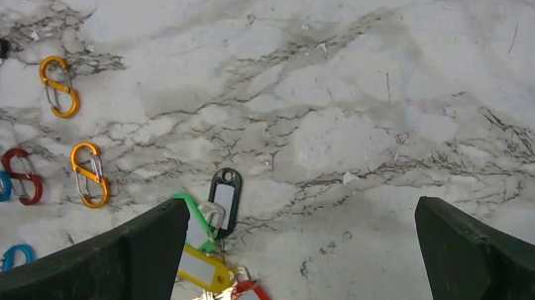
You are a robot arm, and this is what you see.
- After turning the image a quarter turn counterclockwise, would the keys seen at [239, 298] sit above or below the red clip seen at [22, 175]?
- above
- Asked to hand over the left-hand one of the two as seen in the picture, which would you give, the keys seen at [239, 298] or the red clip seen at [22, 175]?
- the red clip
